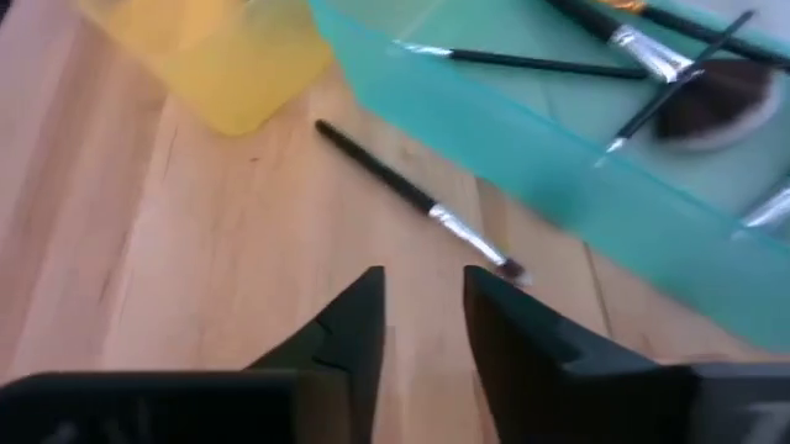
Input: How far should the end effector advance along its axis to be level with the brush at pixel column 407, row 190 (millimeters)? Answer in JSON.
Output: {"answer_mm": 94}
